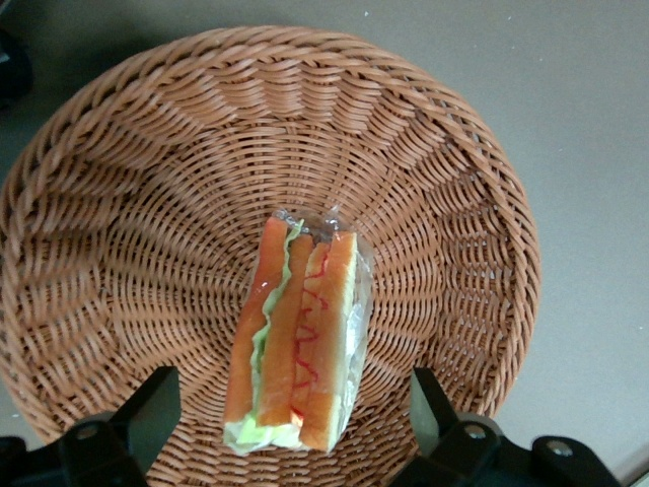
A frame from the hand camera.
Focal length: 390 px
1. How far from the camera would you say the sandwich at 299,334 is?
The depth is 166 mm.
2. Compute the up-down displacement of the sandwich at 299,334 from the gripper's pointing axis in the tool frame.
The sandwich at 299,334 is 16 mm up.
